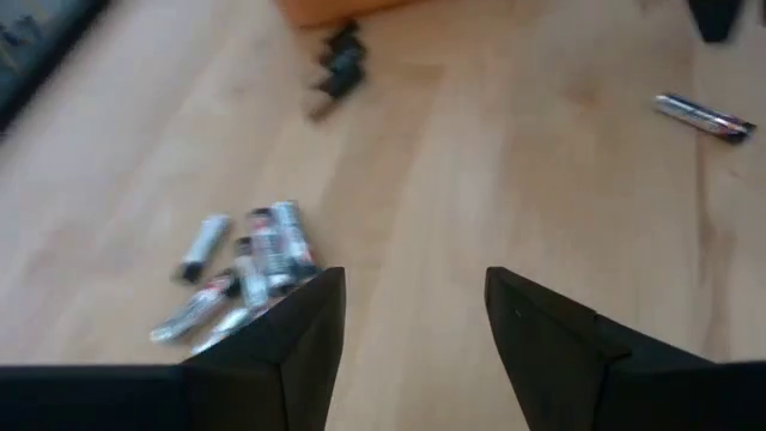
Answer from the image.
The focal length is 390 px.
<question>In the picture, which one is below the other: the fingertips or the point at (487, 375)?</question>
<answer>the point at (487, 375)</answer>
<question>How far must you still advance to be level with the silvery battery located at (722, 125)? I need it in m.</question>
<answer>0.103m</answer>
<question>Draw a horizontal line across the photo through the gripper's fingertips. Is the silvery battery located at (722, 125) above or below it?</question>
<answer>above</answer>
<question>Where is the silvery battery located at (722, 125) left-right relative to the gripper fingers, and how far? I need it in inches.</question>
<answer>6.3in right</answer>
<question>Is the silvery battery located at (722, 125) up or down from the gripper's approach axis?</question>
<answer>up</answer>
